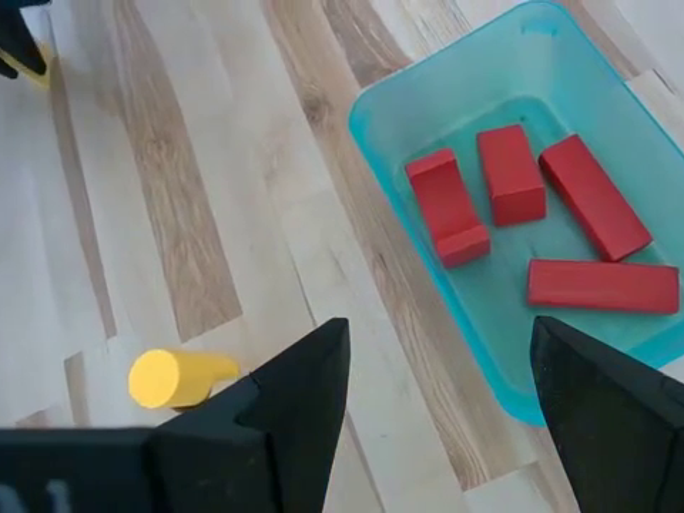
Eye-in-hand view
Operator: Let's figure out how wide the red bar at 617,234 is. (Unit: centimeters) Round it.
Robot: 3
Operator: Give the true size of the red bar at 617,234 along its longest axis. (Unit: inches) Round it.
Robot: 3
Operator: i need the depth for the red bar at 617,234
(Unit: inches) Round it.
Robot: 10
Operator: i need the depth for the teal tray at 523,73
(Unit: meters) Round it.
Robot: 0.28
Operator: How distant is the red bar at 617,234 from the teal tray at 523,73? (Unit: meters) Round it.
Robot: 0.11
